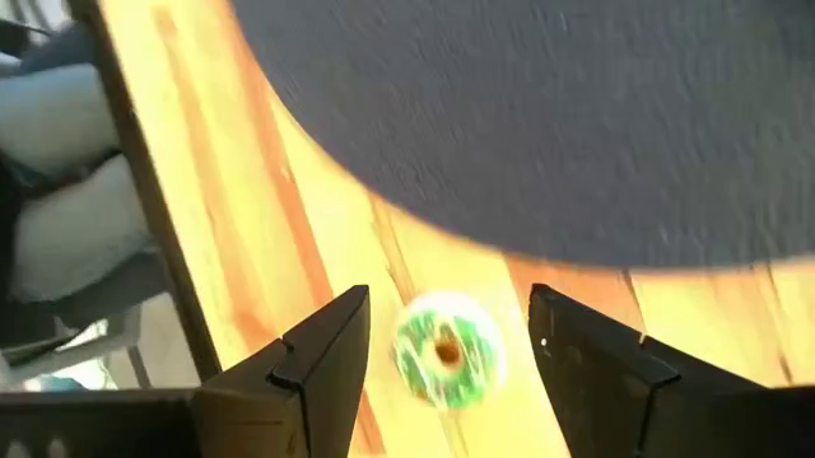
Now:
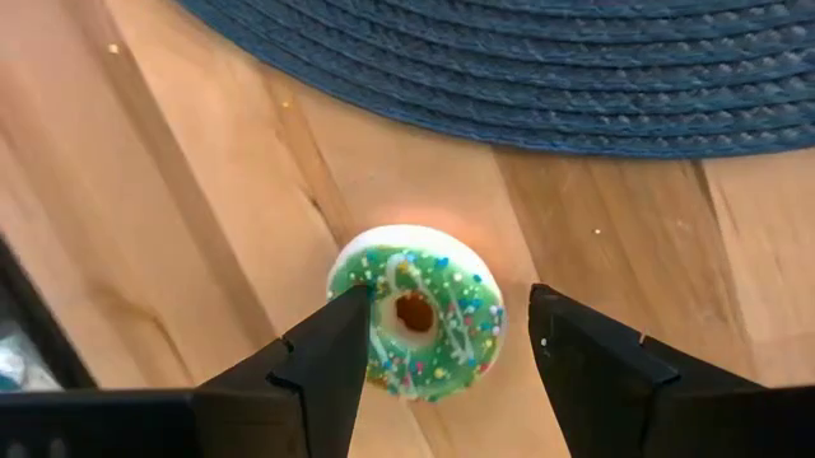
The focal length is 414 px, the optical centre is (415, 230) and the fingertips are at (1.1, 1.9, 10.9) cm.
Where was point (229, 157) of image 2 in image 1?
[343, 241]
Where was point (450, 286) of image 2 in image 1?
[472, 335]
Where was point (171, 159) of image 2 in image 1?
[306, 240]
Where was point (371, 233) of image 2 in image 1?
[425, 298]
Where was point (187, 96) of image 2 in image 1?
[324, 206]
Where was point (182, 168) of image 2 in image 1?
[312, 246]
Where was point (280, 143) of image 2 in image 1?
[376, 238]
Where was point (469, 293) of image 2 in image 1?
[484, 339]
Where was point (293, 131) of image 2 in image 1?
[384, 233]
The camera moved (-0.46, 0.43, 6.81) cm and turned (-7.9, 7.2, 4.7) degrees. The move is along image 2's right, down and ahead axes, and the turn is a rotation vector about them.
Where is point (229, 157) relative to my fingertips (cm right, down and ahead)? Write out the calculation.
Same point in image 1: (343, 241)
Lens distortion: small
With the camera's turn undone = (343, 241) rotated by (7.9, -7.2, -4.7) degrees = (286, 191)
Parallax in x = 286 - 229 = 57 px
Pixels from centre = 286 - 415 = -129 px
Depth = (focal length * move right - pixels from centre * move ahead) / parallax = (414 * (-0.46) - (-129) * 6.81) / 57 = (-190.44 - (-878.49)) / 57 = 688.05 / 57 = 12.1 cm
Right of the camera = (x - centre x) * depth / focal length = (229 - 415) * 12.1 / 414 = -5.4 cm
Down from the camera = (y - centre y) * depth / focal length = (157 - 230) * 12.1 / 414 = -2.1 cm
Offset = (right, down, depth) - fingertips = (-5.4, -2.1, 12.1) - (1.1, 1.9, 10.9) = (-6.5, -4.0, 1.2) cm
Between the fingers? no
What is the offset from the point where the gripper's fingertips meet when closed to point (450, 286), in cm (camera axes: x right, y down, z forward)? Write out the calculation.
Same point in image 1: (472, 335)
Lens distortion: small
With the camera's turn undone = (472, 335) rotated by (7.9, -7.2, -4.7) degrees = (425, 272)
Parallax in x = 425 - 450 = -25 px
Pixels from centre = 425 - 415 = 10 px
Depth = (focal length * move right - pixels from centre * move ahead) / parallax = (414 * (-0.46) - 10 * 6.81) / (-25) = (-190.44 - 68.1) / (-25) = -258.54 / (-25) = 10.3 cm
Right of the camera = (x - centre x) * depth / focal length = (450 - 415) * 10.3 / 414 = 0.9 cm
Down from the camera = (y - centre y) * depth / focal length = (286 - 230) * 10.3 / 414 = 1.4 cm
Offset = (right, down, depth) - fingertips = (0.9, 1.4, 10.3) - (1.1, 1.9, 10.9) = (-0.2, -0.5, -0.6) cm
Between the fingers? yes
